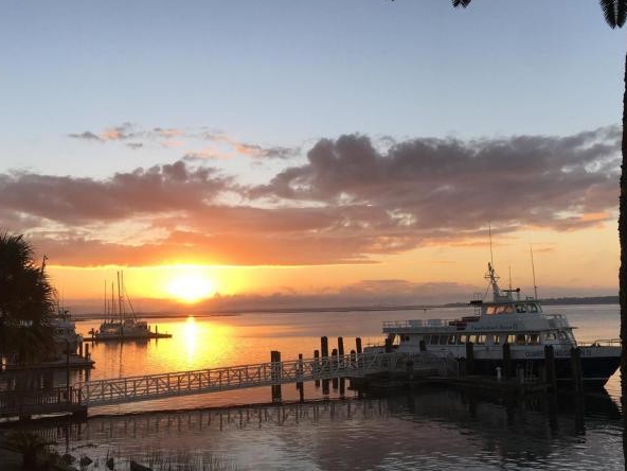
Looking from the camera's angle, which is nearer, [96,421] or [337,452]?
[337,452]

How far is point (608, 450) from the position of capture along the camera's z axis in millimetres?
29581

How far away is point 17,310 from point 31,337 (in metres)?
0.77

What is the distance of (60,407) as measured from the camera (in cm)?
3375

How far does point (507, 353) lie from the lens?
1929 inches

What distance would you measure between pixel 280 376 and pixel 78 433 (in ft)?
56.0

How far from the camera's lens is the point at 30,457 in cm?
1830

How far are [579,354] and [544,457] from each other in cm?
2153

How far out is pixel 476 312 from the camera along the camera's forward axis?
198ft

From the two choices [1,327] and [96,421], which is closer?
[1,327]

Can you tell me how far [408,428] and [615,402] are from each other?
18952 mm

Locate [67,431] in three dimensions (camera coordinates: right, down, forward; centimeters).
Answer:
(-1315, 1043, 3254)

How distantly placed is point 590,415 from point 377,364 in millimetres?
17721

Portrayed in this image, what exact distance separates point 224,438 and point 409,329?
1234 inches

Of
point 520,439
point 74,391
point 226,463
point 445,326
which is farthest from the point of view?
point 445,326

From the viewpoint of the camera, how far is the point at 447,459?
1066 inches

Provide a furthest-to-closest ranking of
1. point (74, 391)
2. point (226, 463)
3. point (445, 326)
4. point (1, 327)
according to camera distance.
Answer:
point (445, 326)
point (74, 391)
point (226, 463)
point (1, 327)

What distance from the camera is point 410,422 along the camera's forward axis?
121 ft

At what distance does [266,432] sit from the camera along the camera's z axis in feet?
112

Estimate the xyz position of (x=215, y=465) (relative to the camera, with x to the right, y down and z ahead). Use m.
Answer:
(-4.08, 9.56, 25.63)

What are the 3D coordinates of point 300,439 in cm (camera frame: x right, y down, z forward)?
(-69, 1053, 3198)

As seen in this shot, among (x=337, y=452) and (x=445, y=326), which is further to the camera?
(x=445, y=326)

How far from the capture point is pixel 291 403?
147 ft
